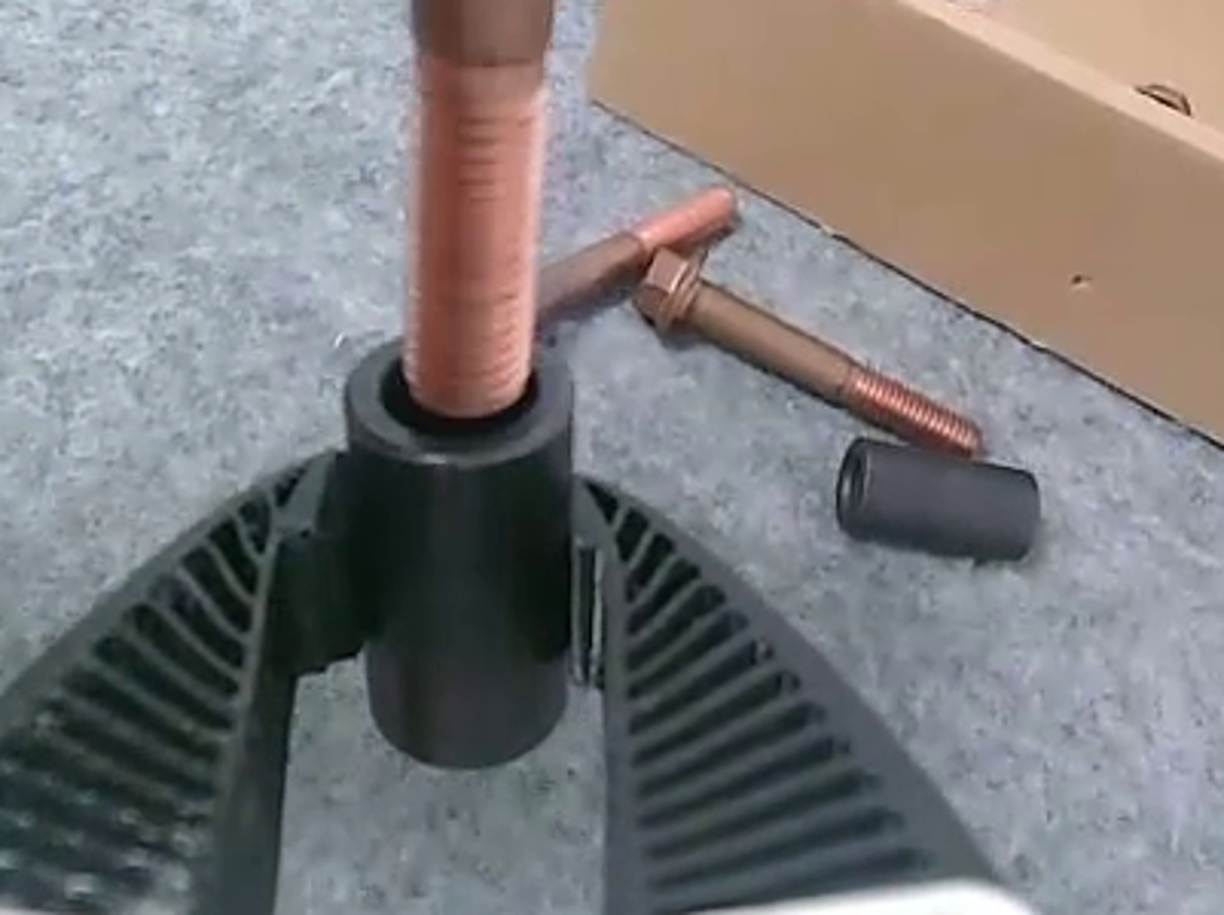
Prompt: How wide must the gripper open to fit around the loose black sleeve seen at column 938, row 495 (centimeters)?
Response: 2cm.

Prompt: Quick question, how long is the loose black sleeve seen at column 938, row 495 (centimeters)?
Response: 4cm.

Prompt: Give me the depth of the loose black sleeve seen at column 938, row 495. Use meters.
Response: 0.26m.

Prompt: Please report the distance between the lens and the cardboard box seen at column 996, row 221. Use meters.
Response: 0.29m.

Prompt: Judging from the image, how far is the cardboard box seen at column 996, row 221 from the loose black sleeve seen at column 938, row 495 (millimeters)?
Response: 64mm.

